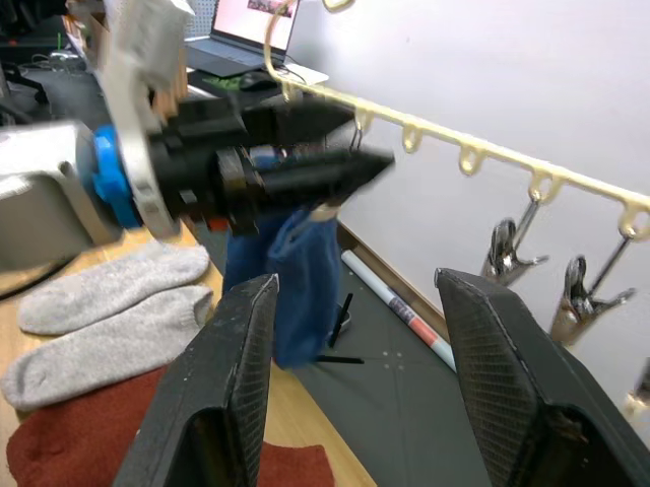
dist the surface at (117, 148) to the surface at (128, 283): 277 mm
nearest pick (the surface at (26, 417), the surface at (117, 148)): The surface at (117, 148)
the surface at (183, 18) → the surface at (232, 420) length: 166 mm
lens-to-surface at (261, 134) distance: 208 mm
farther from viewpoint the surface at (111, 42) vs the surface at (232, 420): The surface at (111, 42)
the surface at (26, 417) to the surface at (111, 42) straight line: 305 mm
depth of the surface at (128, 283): 414 mm
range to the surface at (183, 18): 165 mm
